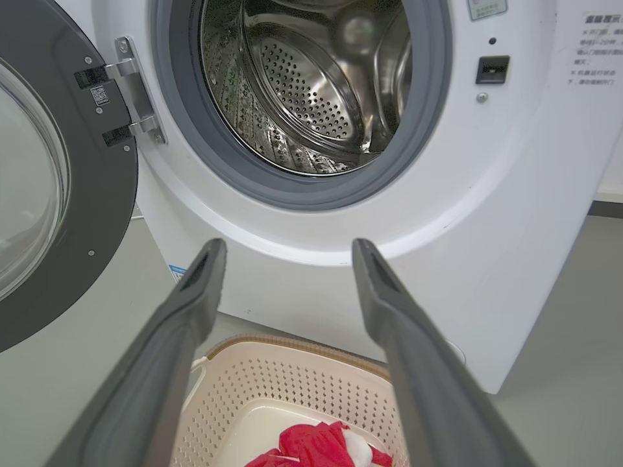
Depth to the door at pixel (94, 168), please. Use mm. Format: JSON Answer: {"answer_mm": 378}
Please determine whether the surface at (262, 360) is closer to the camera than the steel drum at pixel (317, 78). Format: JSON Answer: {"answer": true}
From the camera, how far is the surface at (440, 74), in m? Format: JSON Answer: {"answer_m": 0.290}
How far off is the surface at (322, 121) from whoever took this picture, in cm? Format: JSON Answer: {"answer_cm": 74.2}
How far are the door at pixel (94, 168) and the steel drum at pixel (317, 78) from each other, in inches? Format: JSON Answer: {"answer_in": 19.5}
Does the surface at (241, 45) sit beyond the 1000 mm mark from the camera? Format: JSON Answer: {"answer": false}
